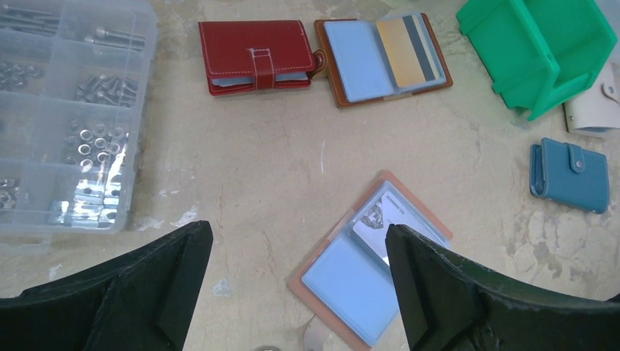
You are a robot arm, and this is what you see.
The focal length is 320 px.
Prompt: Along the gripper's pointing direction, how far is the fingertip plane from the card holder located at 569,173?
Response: Still 182 mm.

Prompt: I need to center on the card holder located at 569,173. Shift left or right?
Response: From what I can see, right.

